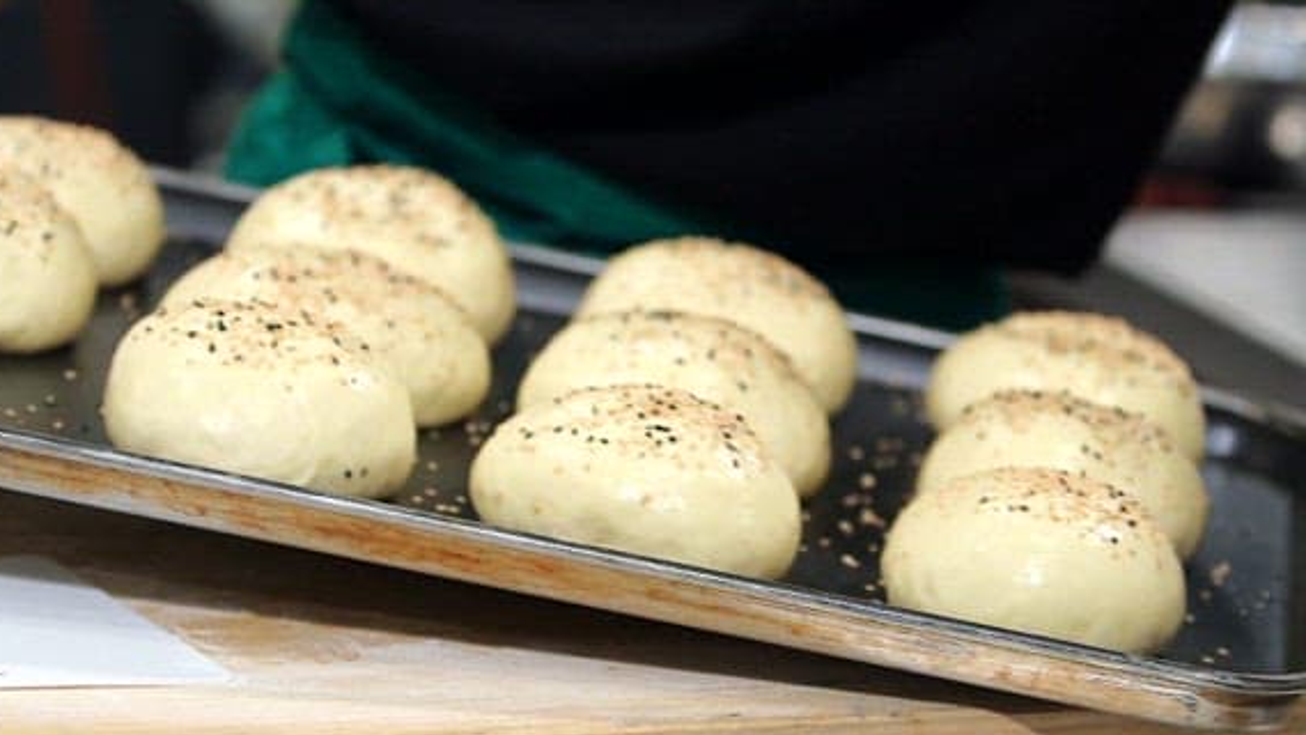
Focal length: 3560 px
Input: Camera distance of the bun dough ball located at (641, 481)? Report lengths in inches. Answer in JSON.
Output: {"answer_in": 41.8}
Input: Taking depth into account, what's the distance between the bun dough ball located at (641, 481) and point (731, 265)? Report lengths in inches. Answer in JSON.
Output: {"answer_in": 9.1}
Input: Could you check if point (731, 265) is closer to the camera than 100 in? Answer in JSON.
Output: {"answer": true}
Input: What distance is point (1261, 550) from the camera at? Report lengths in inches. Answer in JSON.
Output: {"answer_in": 47.4}
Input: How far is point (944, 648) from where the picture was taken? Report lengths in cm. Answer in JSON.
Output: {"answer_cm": 97.7}
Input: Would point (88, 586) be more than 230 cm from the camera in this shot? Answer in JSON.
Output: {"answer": false}
